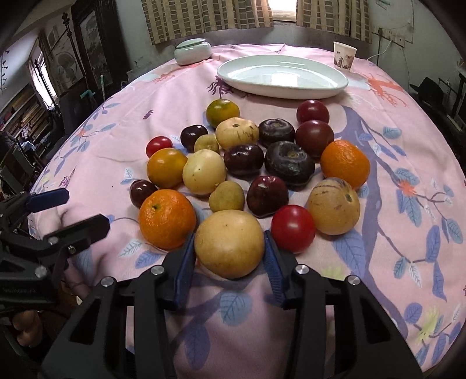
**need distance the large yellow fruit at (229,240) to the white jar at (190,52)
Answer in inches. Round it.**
I'd say 25 in.

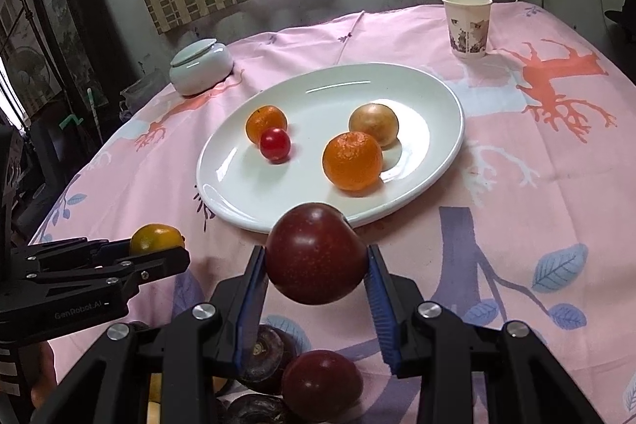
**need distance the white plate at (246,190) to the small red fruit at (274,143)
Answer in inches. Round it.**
I'd say 2 in.

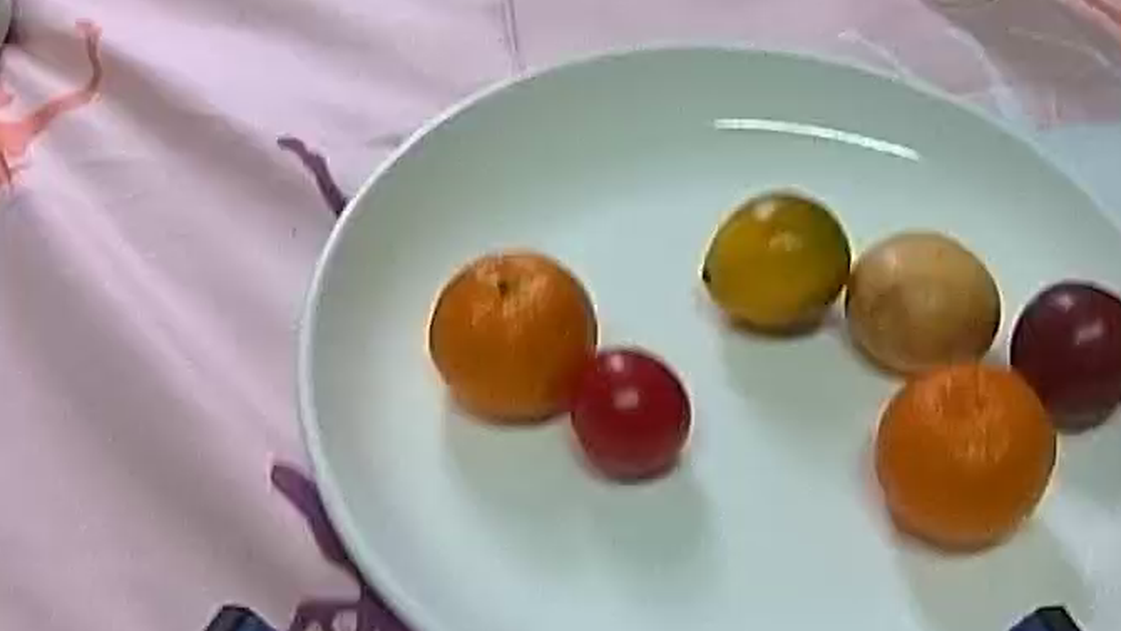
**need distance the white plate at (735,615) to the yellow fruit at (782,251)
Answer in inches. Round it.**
I'd say 4 in.

